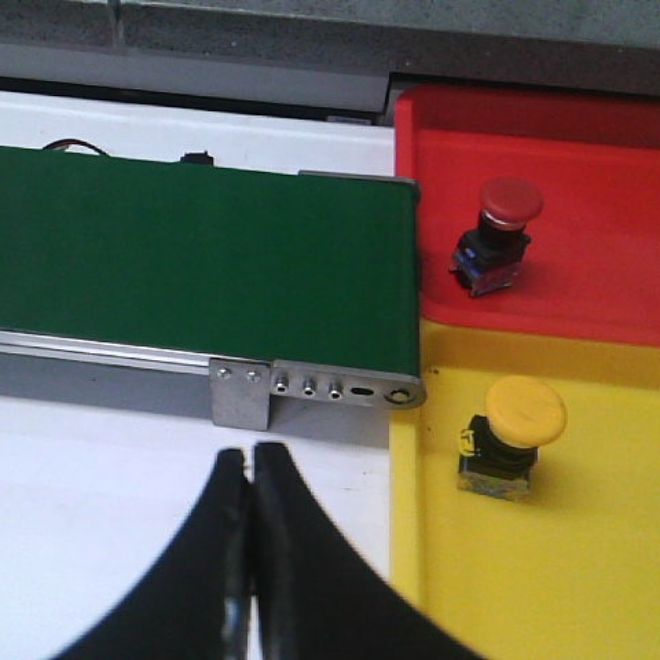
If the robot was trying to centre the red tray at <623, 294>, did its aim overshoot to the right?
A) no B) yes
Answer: A) no
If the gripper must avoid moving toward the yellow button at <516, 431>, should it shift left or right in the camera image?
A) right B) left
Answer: B) left
